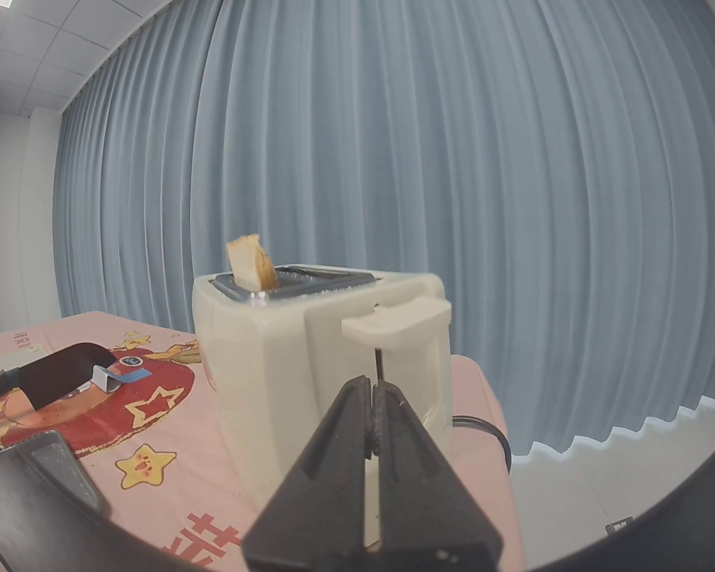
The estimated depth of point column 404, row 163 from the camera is 0.80 meters.
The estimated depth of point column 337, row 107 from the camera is 0.84 meters.
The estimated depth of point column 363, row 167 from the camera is 0.81 meters.
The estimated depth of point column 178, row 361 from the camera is 0.39 meters.
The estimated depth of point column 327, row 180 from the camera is 0.87 meters.
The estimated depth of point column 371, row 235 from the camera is 0.85 meters.
